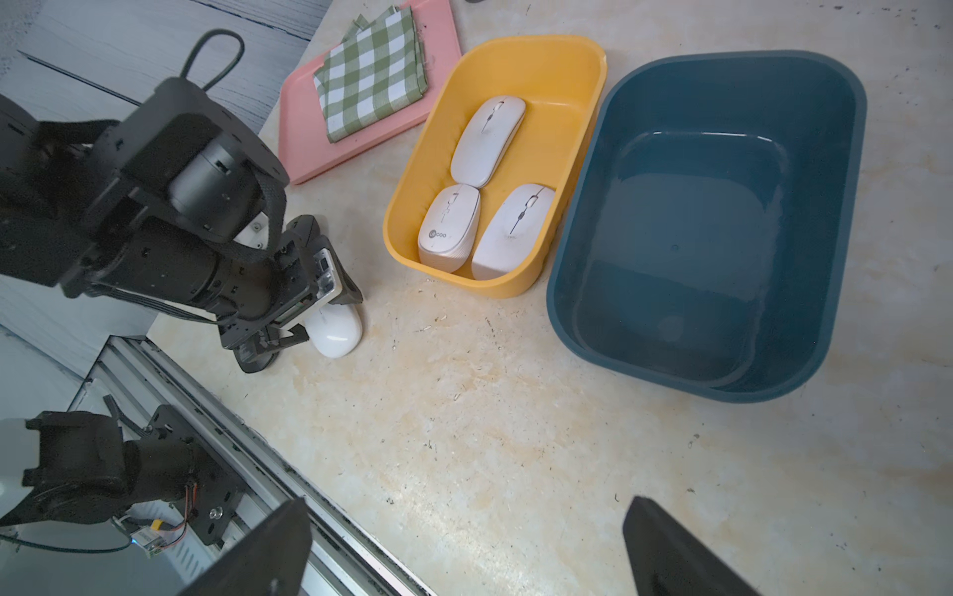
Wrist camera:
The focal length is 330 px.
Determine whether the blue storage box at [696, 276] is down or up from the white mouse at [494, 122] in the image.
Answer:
down
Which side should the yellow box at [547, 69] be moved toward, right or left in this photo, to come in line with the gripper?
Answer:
left
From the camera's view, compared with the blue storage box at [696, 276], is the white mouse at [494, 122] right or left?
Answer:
left
